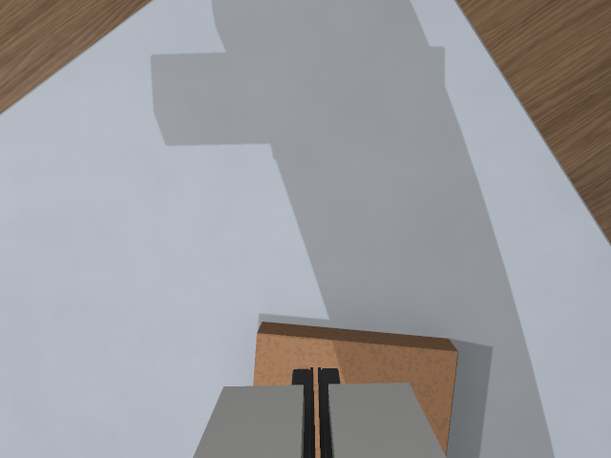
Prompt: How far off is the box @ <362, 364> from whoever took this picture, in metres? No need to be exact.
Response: Roughly 0.31 m.

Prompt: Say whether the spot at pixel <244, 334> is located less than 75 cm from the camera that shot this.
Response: Yes.

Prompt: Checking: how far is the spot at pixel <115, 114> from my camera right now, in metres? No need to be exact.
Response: Looks like 0.33 m.

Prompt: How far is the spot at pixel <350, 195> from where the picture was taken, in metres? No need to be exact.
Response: That's 0.32 m.

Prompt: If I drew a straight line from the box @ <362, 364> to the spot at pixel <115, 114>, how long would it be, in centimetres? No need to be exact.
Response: Roughly 24 cm in a straight line.

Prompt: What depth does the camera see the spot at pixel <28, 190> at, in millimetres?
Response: It's about 334 mm away.

